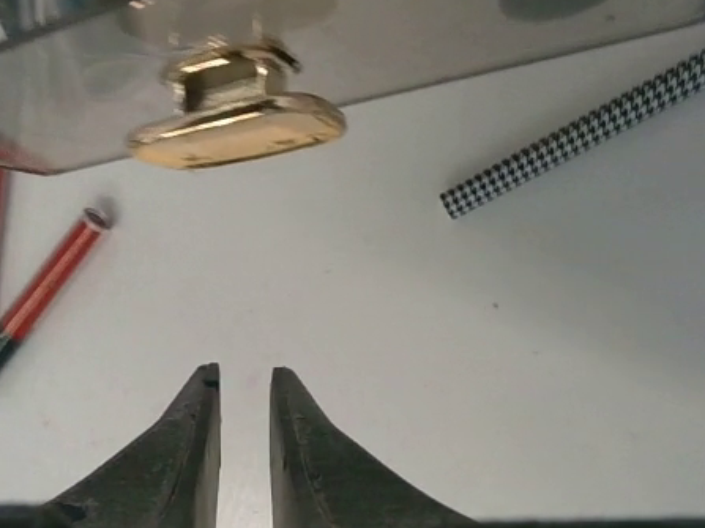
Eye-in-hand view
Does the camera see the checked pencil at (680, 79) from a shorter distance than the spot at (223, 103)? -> no
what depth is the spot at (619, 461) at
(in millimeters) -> I'd estimate 198 millimeters.
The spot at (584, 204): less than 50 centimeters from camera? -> yes
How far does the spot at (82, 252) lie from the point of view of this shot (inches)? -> Maybe 10.3 inches.
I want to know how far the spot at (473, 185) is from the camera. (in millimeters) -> I'd say 212 millimeters.
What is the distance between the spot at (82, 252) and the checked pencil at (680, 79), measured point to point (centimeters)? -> roughly 20.9 centimeters
